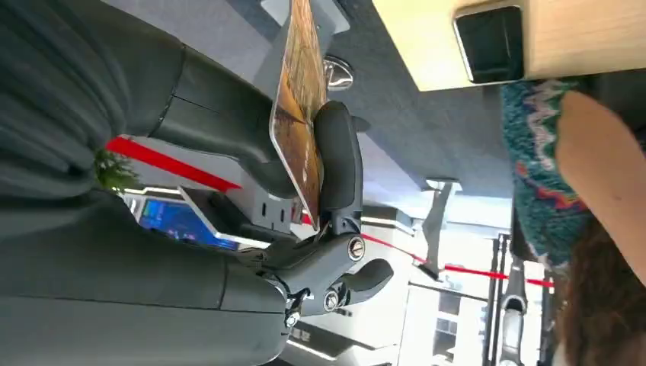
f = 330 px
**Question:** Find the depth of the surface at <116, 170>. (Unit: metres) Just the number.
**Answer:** 2.539

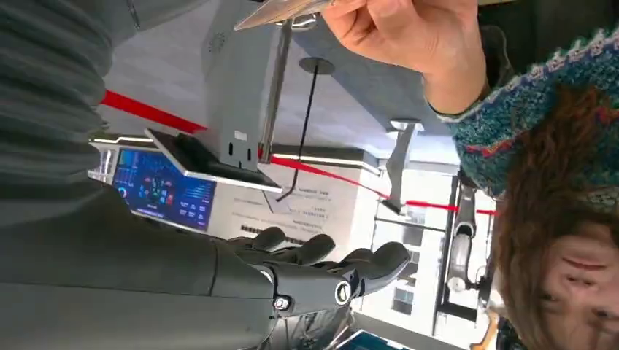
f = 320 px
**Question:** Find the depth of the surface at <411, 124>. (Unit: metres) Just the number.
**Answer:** 3.390

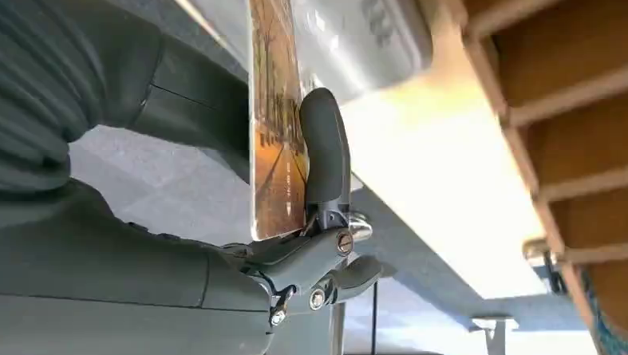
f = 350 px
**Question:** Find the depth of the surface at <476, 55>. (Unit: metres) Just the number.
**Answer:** 0.085

